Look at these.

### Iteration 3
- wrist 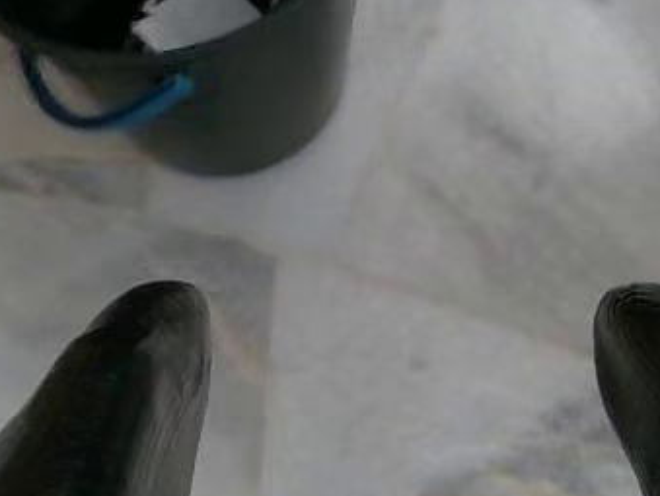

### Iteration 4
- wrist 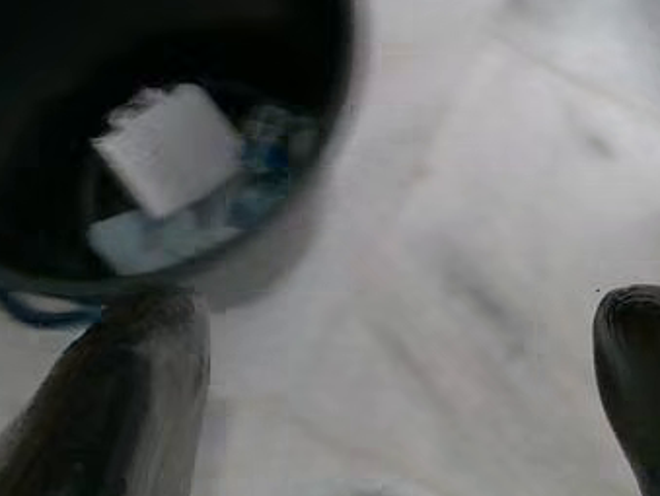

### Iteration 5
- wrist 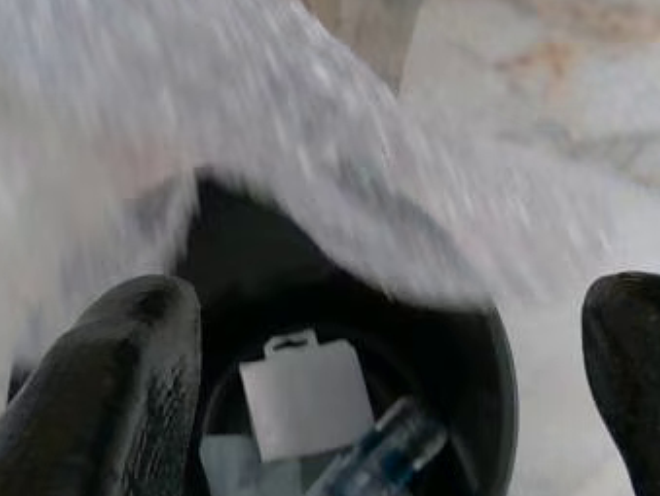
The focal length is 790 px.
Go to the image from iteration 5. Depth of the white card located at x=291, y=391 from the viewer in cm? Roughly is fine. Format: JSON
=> {"answer_cm": 68}
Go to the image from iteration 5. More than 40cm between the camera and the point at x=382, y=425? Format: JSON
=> {"answer": true}
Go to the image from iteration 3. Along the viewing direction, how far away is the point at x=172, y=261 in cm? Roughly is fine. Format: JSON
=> {"answer_cm": 72}
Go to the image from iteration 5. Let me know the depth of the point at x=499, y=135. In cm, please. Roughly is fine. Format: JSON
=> {"answer_cm": 78}
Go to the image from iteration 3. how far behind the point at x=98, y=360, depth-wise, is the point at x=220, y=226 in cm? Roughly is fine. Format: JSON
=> {"answer_cm": 65}
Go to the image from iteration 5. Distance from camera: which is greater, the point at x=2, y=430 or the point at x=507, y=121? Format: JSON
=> {"answer": "point at x=507, y=121"}
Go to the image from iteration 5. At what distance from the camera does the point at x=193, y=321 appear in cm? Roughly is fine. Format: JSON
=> {"answer_cm": 10}
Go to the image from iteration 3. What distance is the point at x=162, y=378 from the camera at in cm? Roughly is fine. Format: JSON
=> {"answer_cm": 7}
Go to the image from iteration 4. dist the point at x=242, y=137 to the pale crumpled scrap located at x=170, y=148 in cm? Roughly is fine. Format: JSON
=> {"answer_cm": 6}
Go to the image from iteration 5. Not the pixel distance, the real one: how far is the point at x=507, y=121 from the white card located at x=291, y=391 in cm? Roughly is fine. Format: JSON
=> {"answer_cm": 34}
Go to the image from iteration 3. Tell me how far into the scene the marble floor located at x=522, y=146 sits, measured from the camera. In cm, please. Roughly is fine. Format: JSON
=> {"answer_cm": 72}
